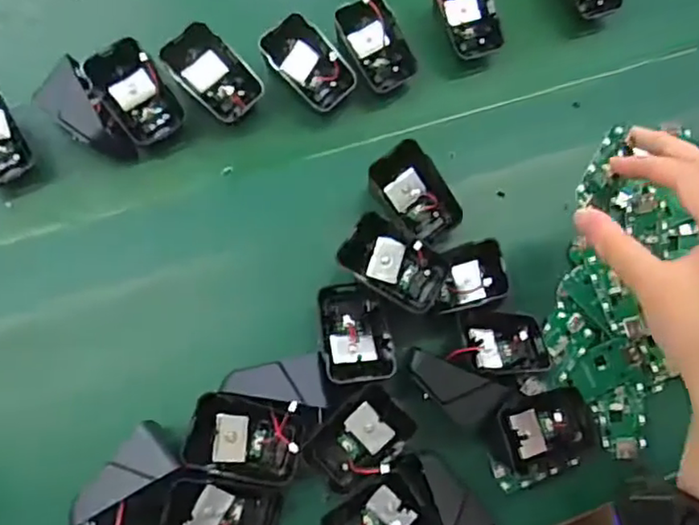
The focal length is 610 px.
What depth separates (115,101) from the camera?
0.443 m

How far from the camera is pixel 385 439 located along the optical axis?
0.387 m

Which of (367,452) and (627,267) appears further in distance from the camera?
(367,452)

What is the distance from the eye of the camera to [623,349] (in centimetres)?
41.6

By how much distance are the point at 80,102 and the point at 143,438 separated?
0.741 ft

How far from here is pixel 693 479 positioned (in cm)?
33.7

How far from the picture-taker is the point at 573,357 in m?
0.417

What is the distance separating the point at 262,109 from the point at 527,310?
0.249m

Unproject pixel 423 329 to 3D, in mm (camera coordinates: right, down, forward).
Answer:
(50, 45, 411)

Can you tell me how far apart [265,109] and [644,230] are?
0.300m

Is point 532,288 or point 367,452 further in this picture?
point 532,288

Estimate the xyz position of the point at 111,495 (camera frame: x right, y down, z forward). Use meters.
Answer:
(-0.132, 0.129, 0.350)

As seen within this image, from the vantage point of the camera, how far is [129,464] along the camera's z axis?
1.175 ft

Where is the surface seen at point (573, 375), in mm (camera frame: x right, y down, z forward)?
(157, 79, 417)

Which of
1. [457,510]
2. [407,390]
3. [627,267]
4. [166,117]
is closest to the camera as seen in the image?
[627,267]

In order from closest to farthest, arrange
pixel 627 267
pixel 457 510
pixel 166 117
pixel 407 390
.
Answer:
pixel 627 267 < pixel 457 510 < pixel 407 390 < pixel 166 117

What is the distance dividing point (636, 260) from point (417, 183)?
0.531 feet

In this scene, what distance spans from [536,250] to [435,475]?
17.9cm

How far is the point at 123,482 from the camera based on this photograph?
0.353 metres

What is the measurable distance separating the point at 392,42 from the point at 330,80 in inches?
2.29

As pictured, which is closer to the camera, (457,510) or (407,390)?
(457,510)

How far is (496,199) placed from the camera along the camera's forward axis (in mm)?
452

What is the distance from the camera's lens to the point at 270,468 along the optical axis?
389mm
